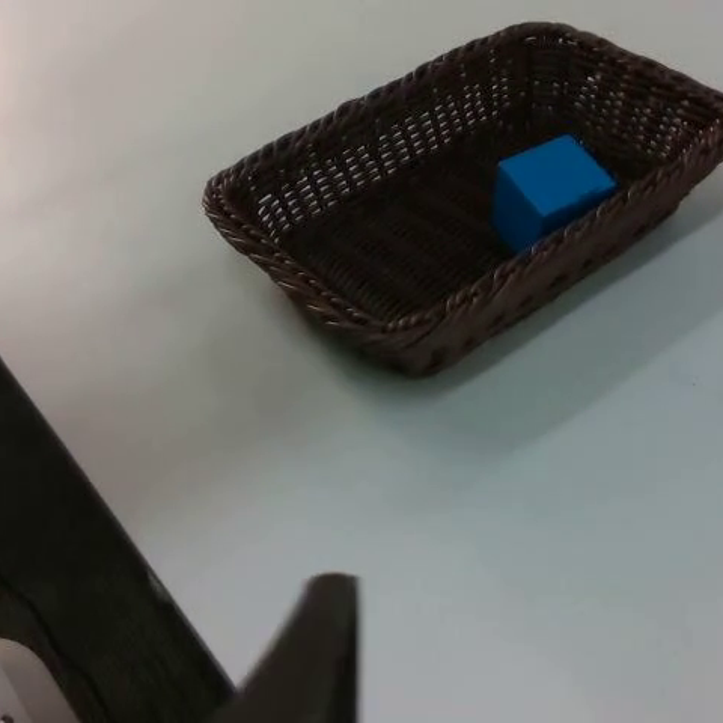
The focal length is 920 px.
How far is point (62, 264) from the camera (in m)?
0.593
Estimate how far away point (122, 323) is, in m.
0.555
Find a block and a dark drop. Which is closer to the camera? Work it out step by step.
Block: pixel (550, 186), depth ≈ 51.8 cm
Dark drop: pixel (2, 499), depth ≈ 144.9 cm
Comparison: 51.8 < 144.9
Closer: block
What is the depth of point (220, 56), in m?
0.753
